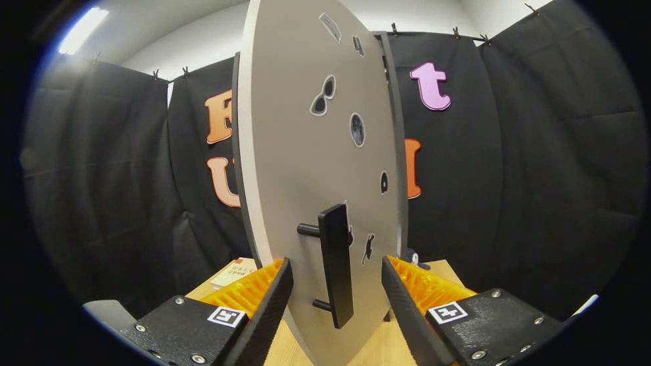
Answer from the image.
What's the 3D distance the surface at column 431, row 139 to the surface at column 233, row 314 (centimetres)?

around 96.5 cm

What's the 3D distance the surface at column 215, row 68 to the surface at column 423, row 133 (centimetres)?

around 118.5 cm

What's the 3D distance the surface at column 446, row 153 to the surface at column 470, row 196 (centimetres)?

around 26.2 cm

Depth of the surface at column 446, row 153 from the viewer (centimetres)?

around 84.2 cm

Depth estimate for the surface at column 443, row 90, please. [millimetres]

around 802 mm

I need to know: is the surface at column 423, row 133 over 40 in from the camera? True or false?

false

